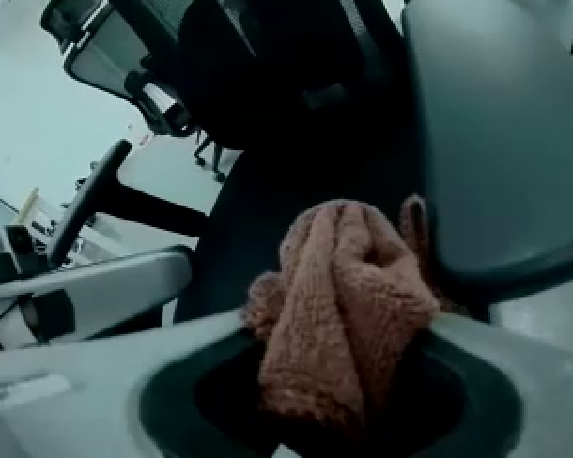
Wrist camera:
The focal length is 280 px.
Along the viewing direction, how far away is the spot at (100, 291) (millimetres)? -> It's 120 mm away.
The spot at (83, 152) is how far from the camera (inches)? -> Estimated at 130.1 in.
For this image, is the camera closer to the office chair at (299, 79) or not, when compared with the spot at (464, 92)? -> No
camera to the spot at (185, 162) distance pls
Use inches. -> Close to 84.2 in.
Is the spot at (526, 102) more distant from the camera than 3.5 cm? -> Yes
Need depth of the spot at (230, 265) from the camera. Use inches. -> Approximately 19.2 in.
